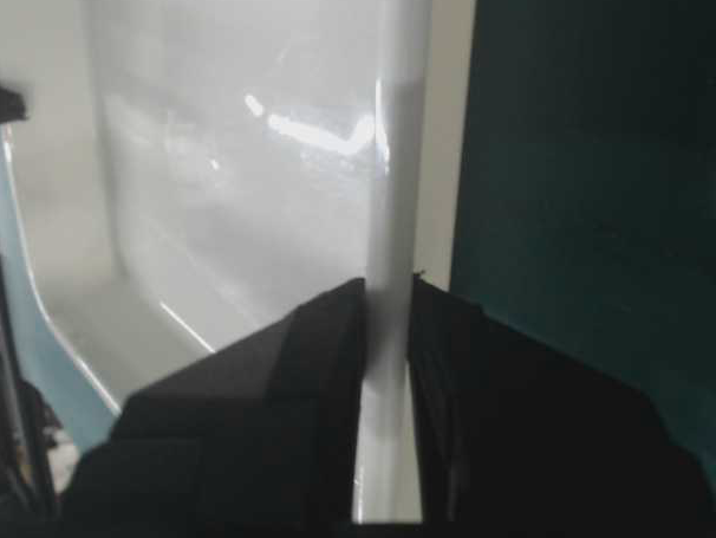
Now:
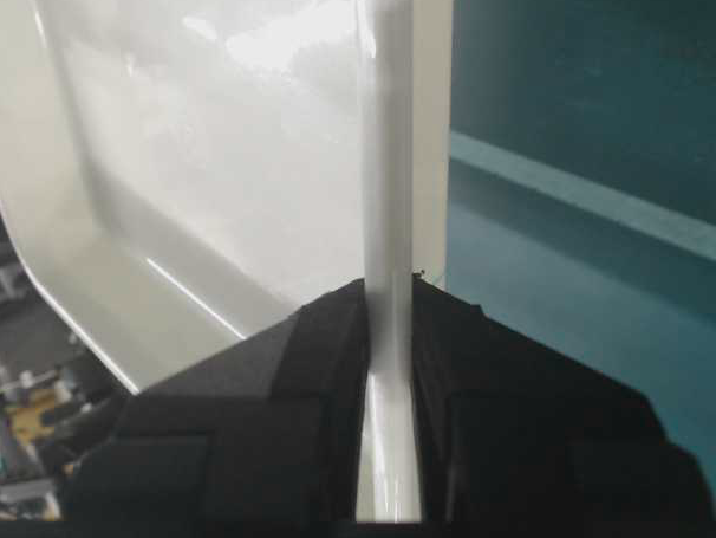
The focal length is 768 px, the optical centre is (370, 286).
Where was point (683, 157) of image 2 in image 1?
hidden
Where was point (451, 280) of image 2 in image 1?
hidden
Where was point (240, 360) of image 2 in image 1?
on the gripper
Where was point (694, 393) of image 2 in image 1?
out of view
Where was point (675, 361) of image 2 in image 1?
out of view
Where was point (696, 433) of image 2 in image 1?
out of view
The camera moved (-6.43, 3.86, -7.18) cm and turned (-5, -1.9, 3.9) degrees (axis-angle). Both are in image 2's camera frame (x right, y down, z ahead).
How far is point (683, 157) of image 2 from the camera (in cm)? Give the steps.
In image 1: hidden, so can't triangulate
Depth ≈ 24.5 cm
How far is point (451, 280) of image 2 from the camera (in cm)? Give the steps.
In image 1: hidden, so can't triangulate
Depth ≈ 35.8 cm
